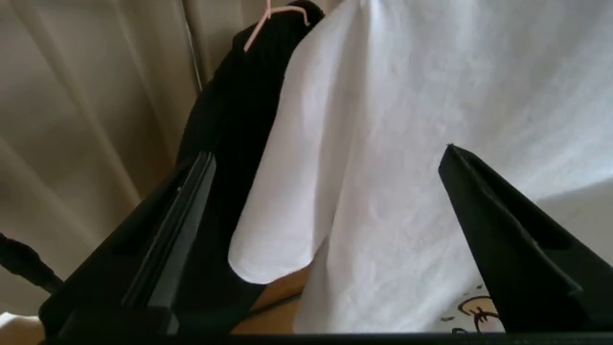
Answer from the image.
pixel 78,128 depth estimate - 57.4 centimetres.
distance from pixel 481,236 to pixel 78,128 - 67.6 centimetres.
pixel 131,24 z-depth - 48.9 centimetres.
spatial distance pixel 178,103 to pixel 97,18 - 18.7 centimetres.
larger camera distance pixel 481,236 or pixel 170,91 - Pixel 170,91.
